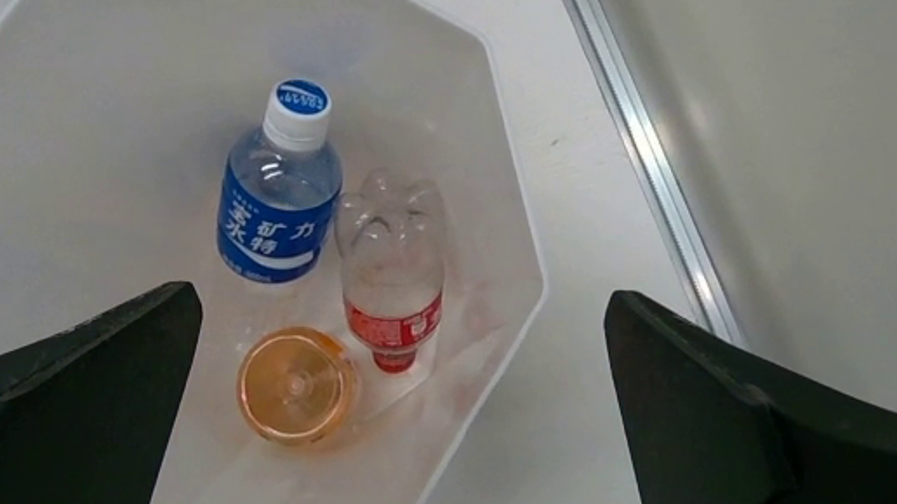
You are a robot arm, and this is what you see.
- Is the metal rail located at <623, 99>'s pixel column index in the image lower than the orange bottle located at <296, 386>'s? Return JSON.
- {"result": "no"}
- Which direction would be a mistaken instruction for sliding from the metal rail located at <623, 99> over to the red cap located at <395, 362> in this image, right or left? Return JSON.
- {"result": "right"}
